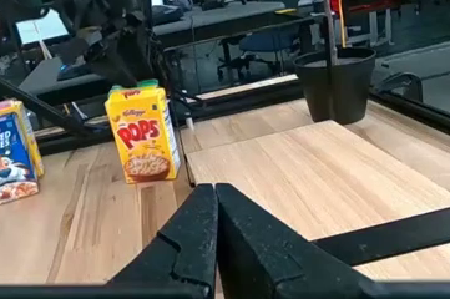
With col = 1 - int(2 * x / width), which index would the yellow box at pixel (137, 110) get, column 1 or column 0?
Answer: column 1
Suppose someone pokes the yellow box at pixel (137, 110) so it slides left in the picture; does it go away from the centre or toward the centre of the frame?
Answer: away from the centre
